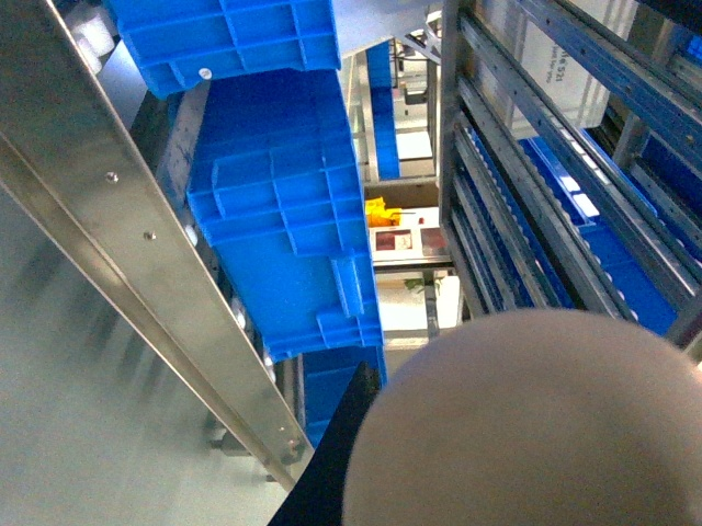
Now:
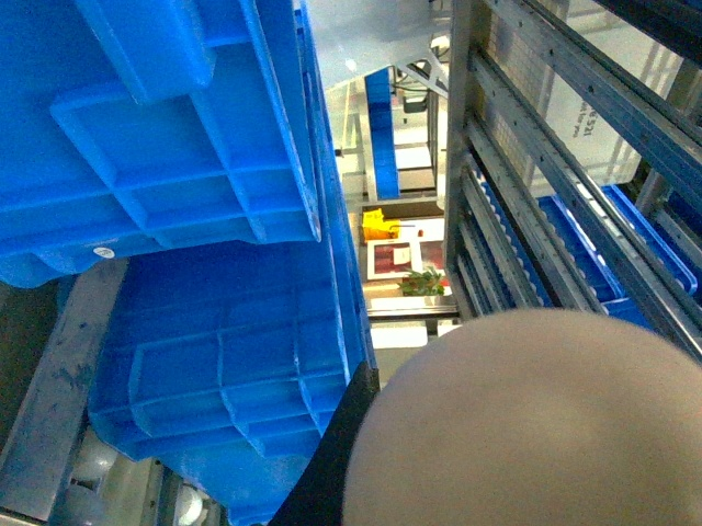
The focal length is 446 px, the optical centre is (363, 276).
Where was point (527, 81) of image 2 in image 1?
[506, 34]
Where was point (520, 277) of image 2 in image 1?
[504, 212]
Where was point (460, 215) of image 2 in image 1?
[453, 170]
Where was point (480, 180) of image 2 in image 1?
[471, 134]
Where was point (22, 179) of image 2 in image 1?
[173, 4]
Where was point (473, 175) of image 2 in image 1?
[464, 131]
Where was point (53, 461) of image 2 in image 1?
[176, 198]
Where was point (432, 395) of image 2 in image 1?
on the gripper
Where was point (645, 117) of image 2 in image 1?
[586, 37]
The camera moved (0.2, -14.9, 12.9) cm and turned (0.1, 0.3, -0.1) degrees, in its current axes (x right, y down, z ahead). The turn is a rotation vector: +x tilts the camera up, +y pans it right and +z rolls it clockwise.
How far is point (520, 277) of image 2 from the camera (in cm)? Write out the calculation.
Match in image 1: (504, 212)
Lens distortion: small
Without the rotation = (504, 212) rotated by (-0.1, -0.3, 0.1) degrees = (502, 213)
Parallax in y = 213 − 277 = -64 px
Pixels from centre = 213 − 276 = -63 px
Depth = (focal length × move down − pixels from centre × move ahead) ÷ parallax = (446 × (-14.9) − (-63) × 12.9) ÷ (-64) = (-6645.4 − (-812.7)) ÷ (-64) = -5832.7 ÷ (-64) = 91.1 cm
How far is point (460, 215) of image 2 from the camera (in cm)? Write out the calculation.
Match in image 1: (453, 170)
Lens distortion: small
Without the rotation = (453, 170) rotated by (-0.1, -0.3, 0.1) degrees = (451, 171)
Parallax in y = 171 − 215 = -44 px
Pixels from centre = 171 − 276 = -105 px
Depth = (focal length × move down − pixels from centre × move ahead) ÷ parallax = (446 × (-14.9) − (-105) × 12.9) ÷ (-44) = (-6645.4 − (-1354.5)) ÷ (-44) = -5290.9 ÷ (-44) = 120.2 cm
